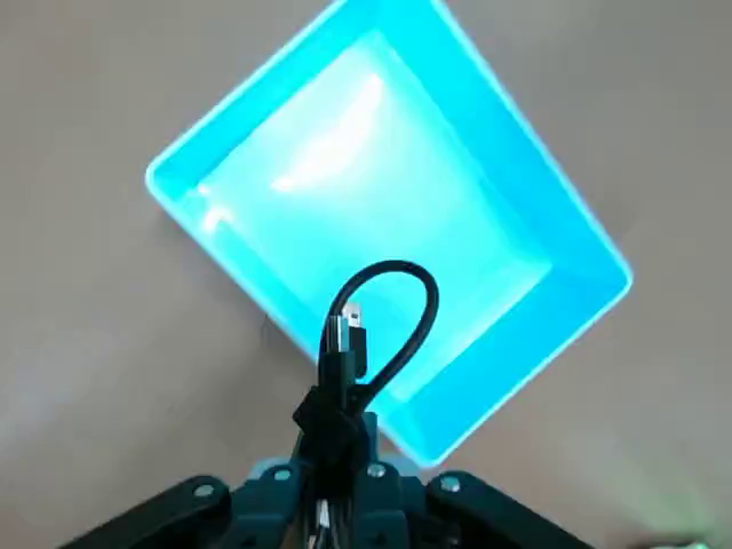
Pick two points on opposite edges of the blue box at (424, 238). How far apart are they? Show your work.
Real span ≈ 32.5 cm
Opposite edges: (265, 64), (541, 367)
Span in the image = sqrt((541 - 265)^2 + (367 - 64)^2) = 410 px
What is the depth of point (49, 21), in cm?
36.2
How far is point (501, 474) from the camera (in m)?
0.493
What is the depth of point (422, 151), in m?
0.423
